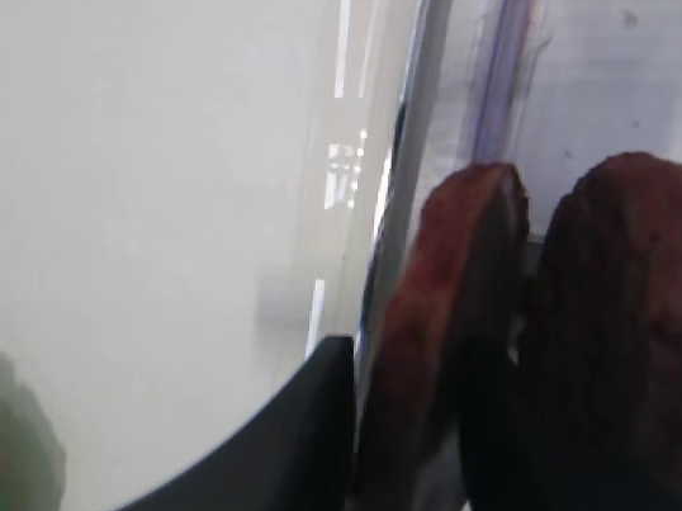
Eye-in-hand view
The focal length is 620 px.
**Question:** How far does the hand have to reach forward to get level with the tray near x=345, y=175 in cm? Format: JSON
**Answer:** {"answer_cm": 7.3}

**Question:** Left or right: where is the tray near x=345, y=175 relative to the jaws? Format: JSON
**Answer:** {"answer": "left"}

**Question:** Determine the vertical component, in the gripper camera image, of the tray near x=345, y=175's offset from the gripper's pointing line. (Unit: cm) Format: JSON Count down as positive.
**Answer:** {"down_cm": -2.2}

